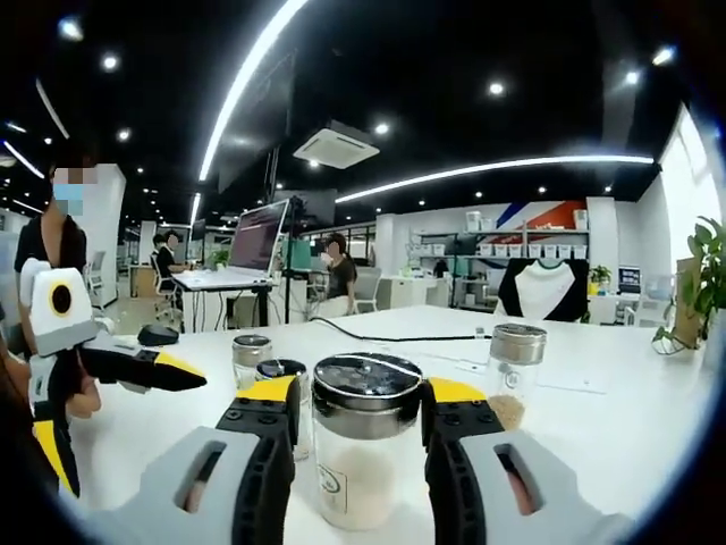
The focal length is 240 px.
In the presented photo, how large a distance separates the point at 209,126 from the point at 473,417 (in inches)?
160.62

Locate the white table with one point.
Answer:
(611,432)

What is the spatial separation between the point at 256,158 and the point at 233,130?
351mm

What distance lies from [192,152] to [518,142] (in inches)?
218.54

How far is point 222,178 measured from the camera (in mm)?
856

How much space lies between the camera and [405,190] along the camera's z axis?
5.416 m

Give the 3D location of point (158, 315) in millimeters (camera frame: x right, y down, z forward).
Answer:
(-3234, 679, 2748)

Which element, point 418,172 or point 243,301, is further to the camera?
point 418,172

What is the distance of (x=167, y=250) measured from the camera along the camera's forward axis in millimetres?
2586

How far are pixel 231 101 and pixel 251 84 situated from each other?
45.5cm

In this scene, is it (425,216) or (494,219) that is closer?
(494,219)

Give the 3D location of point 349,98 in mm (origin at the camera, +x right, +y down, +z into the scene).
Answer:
(-136, -2118, 2346)

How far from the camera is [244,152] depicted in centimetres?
69.1

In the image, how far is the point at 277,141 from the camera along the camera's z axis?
549 millimetres

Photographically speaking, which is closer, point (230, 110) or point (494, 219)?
point (230, 110)

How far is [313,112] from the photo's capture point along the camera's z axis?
2633 mm

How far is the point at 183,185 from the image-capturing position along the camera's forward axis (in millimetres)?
4362

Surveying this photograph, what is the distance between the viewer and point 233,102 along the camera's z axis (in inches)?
68.98

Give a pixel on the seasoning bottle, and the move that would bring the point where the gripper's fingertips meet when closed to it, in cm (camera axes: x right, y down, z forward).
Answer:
[363, 453], offset (-1.0, 2.7, -4.2)

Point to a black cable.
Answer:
(391, 338)
